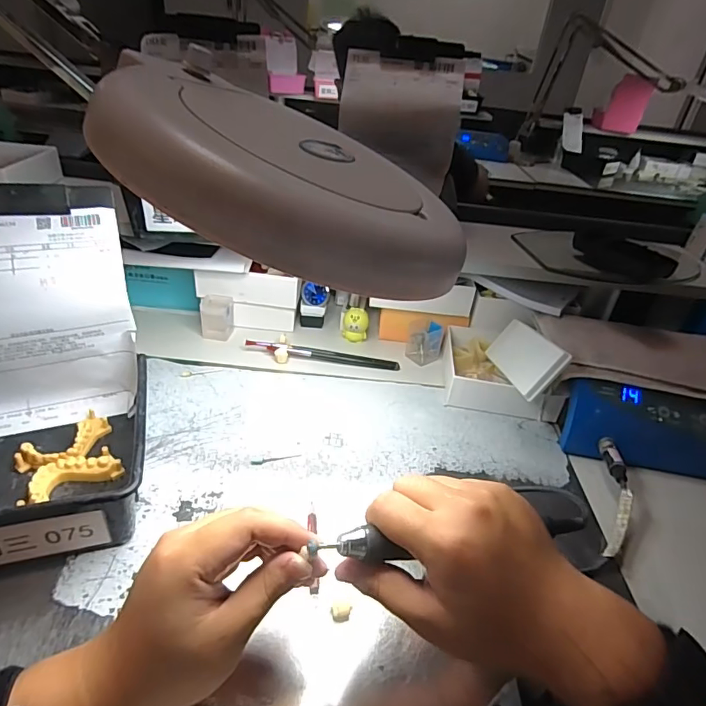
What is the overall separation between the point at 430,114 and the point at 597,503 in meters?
0.48

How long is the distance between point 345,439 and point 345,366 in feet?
0.42

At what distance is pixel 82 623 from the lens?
316mm

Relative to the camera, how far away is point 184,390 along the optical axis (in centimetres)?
52.9

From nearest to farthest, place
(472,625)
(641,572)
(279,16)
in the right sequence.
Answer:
(472,625)
(641,572)
(279,16)

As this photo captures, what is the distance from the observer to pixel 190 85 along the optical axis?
272mm

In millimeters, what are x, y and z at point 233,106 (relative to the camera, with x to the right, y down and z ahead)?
(-68, -140, 270)

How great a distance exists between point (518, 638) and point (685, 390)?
1.229ft

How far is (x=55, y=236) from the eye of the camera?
1.366 feet

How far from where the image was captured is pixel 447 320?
633mm

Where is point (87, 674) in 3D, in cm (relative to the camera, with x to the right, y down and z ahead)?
(-13.3, 16.1, 23.8)

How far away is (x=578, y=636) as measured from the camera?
0.788 feet

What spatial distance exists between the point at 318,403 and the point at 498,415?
0.20m

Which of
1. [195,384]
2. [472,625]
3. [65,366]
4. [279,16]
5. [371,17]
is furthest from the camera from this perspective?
[279,16]

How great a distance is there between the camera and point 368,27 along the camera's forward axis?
133.8 cm

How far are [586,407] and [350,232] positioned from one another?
15.18 inches

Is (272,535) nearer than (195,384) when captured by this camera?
Yes

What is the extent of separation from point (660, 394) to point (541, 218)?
27.2 cm

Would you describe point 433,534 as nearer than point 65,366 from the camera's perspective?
Yes

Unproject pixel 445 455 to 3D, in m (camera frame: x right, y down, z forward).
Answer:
(0.093, 0.103, 0.478)

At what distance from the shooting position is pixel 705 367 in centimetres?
51.0

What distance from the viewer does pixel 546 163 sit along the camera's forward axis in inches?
80.73

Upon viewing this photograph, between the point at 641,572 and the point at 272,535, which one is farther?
the point at 641,572
